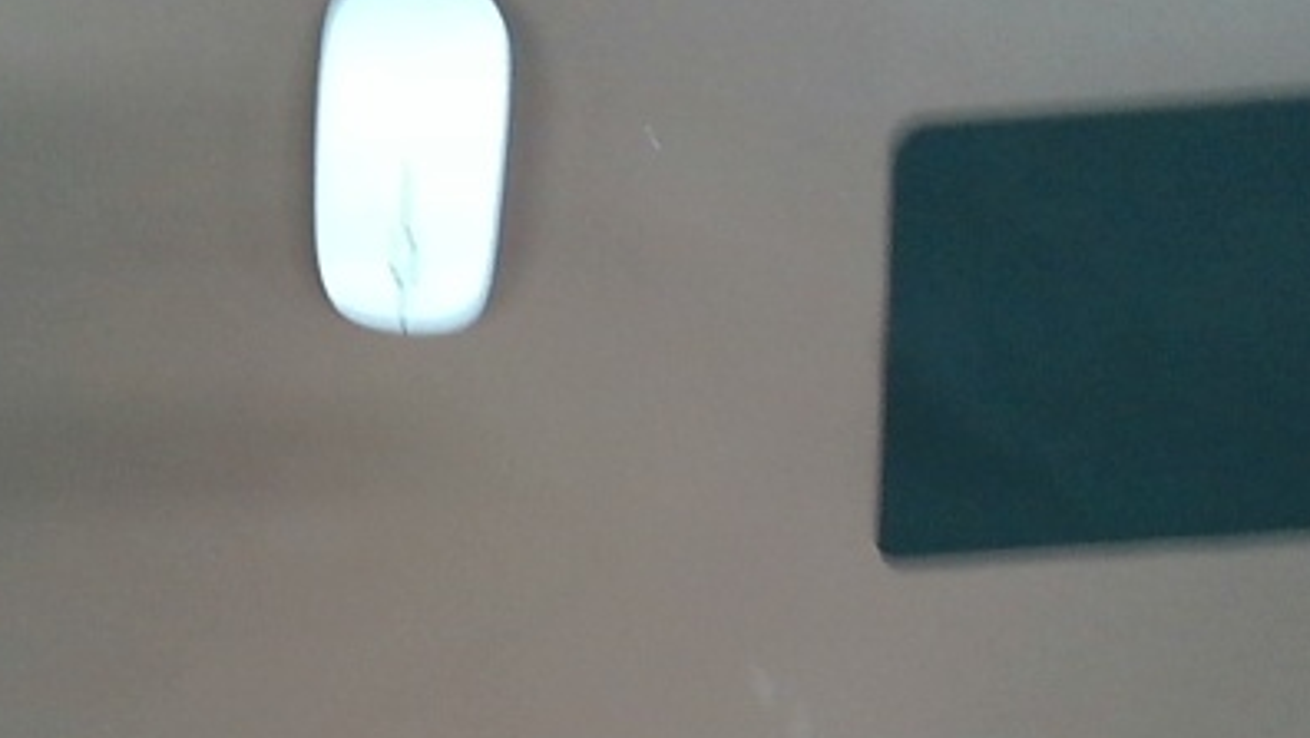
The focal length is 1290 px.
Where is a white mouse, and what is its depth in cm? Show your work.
Location: (418, 41)
Edge pixels: (315, 148), (504, 148)
Apparent span = 504 − 315 = 189 px
Real span ≈ 5.9 cm
Distance from the camera = focal length × real span ÷ apparent span = 1290 × 5.9 ÷ 189 = 40.3 cm
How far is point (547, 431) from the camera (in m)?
0.447
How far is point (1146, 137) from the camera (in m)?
0.409
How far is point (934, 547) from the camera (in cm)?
46.6
